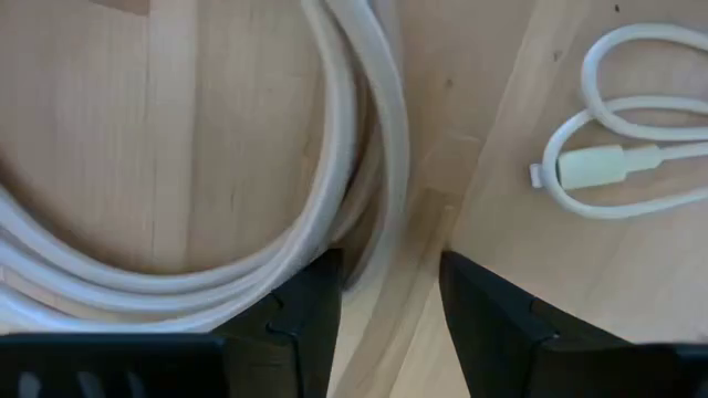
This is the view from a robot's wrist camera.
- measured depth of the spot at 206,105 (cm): 10
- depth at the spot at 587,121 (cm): 9
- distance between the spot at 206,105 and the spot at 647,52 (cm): 11
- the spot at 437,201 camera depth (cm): 10
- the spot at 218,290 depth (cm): 11
